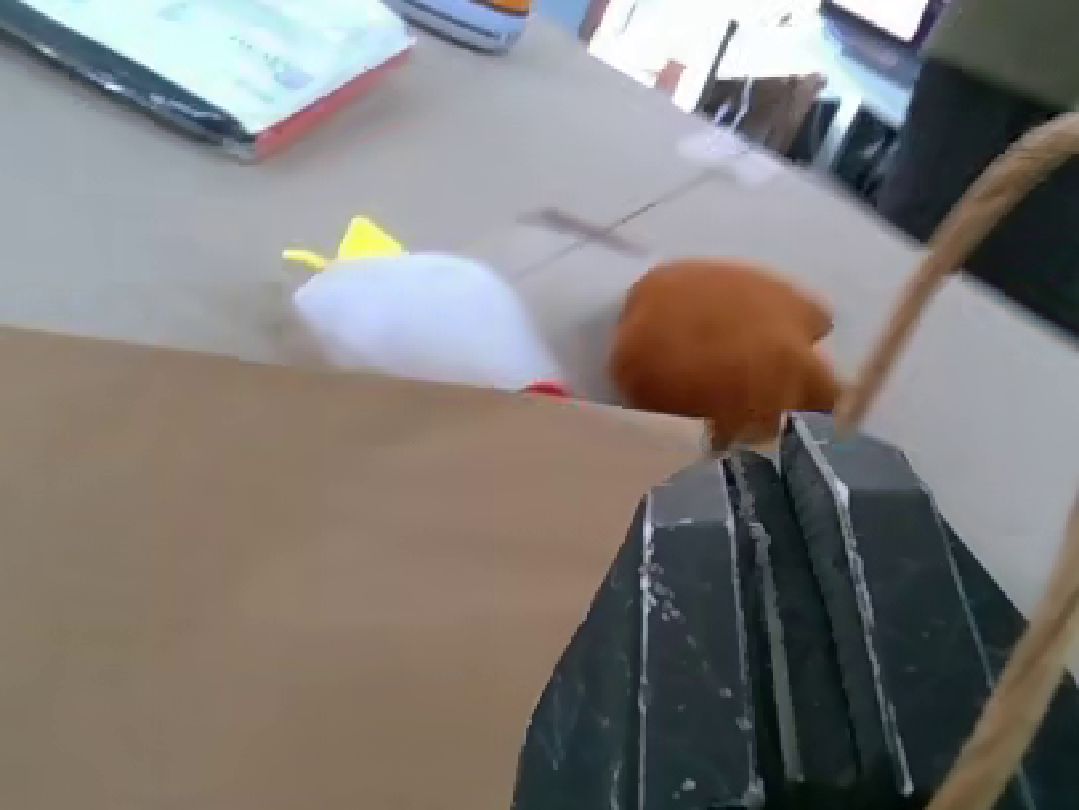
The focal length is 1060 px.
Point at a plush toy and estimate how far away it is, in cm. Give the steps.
Pixel: (713, 341)
Edge pixels: (612, 354), (819, 354)
Size in the image = 819 − 612 = 207 px
Actual size ≈ 7.6 cm
Depth = focal length × actual size / size in the image = 1060 × 7.6 / 207 = 38.9 cm
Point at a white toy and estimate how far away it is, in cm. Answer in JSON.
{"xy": [437, 317], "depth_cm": 30.4}
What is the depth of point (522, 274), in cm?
43.6
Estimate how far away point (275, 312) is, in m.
0.340
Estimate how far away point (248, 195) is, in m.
0.393
